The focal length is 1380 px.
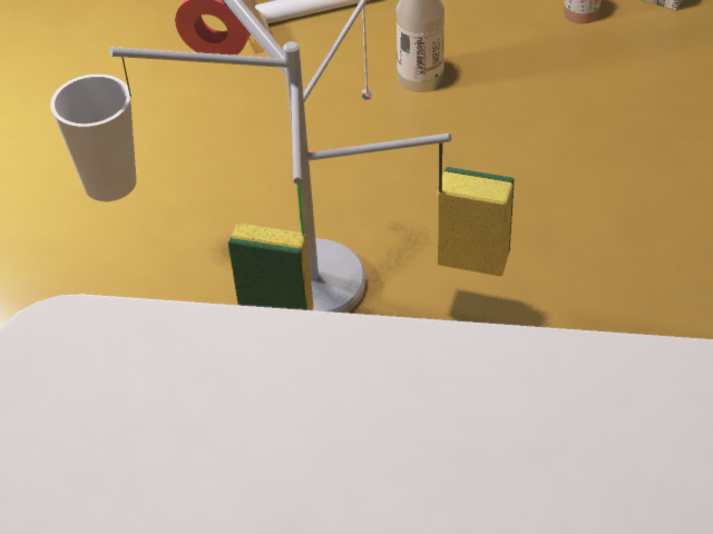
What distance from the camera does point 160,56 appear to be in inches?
44.09

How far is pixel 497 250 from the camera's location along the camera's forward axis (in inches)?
50.36

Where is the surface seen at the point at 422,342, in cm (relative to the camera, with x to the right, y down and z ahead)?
(3.5, 4.0, 73.7)

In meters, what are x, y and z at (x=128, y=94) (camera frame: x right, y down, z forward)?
(-0.189, -0.144, 1.143)

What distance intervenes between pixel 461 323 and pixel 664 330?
0.634 metres

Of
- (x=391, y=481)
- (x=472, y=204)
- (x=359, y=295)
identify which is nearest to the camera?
(x=391, y=481)

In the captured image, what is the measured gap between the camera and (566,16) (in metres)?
1.665

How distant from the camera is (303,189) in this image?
1.282 meters

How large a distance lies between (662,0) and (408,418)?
3.607ft

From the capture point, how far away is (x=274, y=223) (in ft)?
4.758

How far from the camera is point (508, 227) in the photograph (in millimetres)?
1278

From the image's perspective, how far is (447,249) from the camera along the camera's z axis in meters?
1.297

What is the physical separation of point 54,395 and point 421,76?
3.024 feet

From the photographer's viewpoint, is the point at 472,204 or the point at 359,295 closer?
the point at 472,204

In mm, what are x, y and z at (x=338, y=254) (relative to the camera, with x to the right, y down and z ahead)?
(-19, -13, 1397)

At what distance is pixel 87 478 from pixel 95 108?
559mm

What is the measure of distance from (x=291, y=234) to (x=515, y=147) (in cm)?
45.1

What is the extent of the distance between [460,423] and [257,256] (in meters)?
0.469

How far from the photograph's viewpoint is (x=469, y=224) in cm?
126.4

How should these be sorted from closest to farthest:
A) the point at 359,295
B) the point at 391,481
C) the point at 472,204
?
the point at 391,481, the point at 472,204, the point at 359,295

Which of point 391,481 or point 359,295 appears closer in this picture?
point 391,481

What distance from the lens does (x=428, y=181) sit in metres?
1.484
